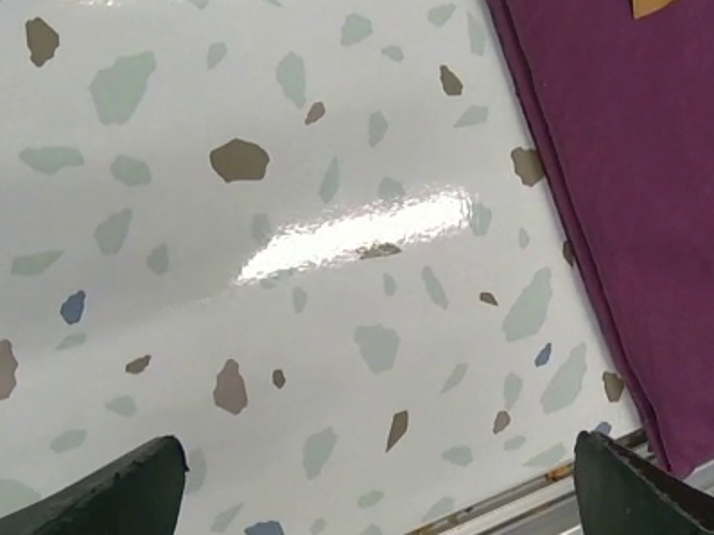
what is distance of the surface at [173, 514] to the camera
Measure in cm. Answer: 14.1 centimetres
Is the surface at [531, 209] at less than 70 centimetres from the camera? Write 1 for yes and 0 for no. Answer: 1
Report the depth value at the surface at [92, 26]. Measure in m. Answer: 0.215 metres
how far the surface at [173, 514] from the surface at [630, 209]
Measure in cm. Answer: 23.5 centimetres
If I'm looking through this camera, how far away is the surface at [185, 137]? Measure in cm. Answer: 23.1 centimetres
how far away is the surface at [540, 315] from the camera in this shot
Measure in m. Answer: 0.299 metres
